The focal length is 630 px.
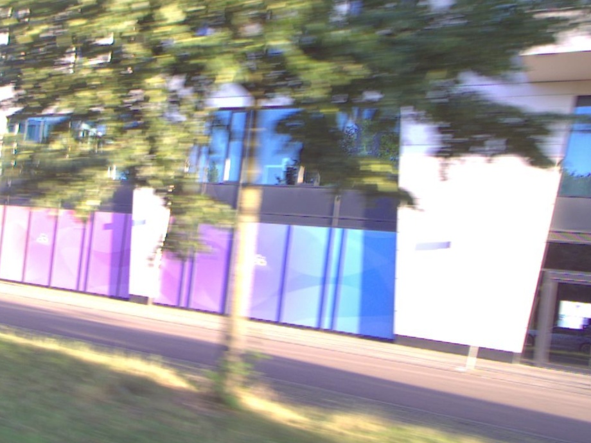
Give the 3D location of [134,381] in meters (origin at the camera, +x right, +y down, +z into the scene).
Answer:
(-1.79, 1.71, 6.77)

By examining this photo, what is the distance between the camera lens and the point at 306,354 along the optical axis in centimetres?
1429

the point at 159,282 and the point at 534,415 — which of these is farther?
the point at 159,282

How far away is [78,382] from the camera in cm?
661

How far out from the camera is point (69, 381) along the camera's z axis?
676cm

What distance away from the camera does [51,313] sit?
16.1 meters

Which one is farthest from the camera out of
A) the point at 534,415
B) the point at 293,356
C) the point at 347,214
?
the point at 347,214

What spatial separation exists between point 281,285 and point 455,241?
17.9ft

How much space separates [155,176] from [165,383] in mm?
2376

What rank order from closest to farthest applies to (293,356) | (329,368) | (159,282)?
(329,368), (293,356), (159,282)

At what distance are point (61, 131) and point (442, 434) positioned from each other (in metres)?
5.18

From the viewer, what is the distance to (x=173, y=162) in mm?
6274

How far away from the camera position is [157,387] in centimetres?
672

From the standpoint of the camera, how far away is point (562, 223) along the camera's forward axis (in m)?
17.8

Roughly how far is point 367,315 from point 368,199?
42.1 ft

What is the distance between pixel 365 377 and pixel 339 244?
8723 mm

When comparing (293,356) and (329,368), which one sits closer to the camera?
(329,368)

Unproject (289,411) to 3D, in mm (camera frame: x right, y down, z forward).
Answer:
(-65, 1987, 6790)

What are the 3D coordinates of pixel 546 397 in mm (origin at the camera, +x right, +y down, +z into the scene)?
(4623, 3173, 12361)

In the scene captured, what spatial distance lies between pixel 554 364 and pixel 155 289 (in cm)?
1285

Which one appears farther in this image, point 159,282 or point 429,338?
point 159,282

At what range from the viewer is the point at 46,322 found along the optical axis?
13999 millimetres

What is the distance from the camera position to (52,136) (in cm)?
691
